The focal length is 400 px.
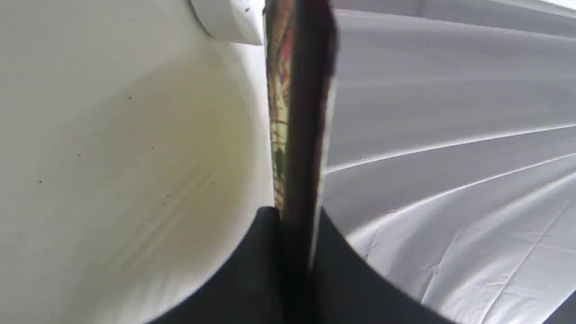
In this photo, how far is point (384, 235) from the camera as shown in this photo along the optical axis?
5.914ft

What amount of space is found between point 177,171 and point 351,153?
1321mm

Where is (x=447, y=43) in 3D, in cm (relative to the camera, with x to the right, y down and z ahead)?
(49.5, -28.6, 122.6)

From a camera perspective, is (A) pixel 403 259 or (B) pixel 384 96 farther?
(A) pixel 403 259

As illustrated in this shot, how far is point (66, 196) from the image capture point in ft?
0.64

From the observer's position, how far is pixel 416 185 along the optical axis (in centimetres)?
158.6

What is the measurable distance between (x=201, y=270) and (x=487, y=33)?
3.748ft

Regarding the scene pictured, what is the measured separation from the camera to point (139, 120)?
23.1 cm

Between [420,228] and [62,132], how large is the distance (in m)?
1.73

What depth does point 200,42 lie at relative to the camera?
0.916 ft

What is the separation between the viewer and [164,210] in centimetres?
27.5

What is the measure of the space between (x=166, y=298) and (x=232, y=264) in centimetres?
26.1

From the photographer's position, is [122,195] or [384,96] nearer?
[122,195]

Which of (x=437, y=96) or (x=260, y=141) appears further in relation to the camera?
(x=437, y=96)

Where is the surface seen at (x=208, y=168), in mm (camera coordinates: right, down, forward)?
(-60, 24, 325)

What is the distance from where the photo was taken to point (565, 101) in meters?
1.28

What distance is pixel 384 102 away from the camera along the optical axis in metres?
1.39

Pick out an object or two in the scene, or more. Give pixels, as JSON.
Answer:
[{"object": "folding fan", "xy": [306, 113]}]
